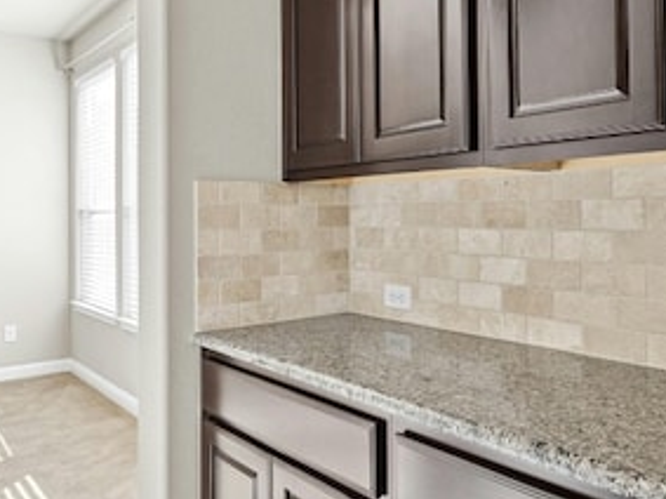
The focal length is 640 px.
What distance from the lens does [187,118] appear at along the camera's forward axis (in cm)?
201

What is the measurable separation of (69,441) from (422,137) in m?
3.12

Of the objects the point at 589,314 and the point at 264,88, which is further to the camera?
the point at 264,88

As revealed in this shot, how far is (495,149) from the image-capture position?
5.09 ft

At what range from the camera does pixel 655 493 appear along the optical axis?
933mm

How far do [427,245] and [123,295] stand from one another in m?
2.93

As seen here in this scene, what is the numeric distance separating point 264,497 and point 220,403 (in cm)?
32

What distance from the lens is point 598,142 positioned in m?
1.35

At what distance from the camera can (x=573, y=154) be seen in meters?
1.41

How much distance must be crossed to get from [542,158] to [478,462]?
668 millimetres

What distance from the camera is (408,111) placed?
1.77 meters

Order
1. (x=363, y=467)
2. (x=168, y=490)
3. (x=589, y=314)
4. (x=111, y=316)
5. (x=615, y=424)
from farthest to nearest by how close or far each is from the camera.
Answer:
(x=111, y=316) → (x=168, y=490) → (x=589, y=314) → (x=363, y=467) → (x=615, y=424)

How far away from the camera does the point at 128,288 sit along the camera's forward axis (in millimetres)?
4417

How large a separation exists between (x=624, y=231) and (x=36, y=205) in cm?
478

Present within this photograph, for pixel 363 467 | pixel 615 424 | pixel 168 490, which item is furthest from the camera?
pixel 168 490

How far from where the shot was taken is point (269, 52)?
2.20 meters

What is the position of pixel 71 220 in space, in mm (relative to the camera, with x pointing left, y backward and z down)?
(2213, -5331, -256)

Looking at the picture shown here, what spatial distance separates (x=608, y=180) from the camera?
167 cm

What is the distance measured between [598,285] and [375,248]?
85 centimetres

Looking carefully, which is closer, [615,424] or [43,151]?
[615,424]

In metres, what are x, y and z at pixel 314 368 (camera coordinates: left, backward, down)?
(0.05, -1.58, 0.28)

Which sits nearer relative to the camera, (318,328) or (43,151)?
(318,328)

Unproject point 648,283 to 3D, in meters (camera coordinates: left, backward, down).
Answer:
(-0.76, -1.60, 0.08)
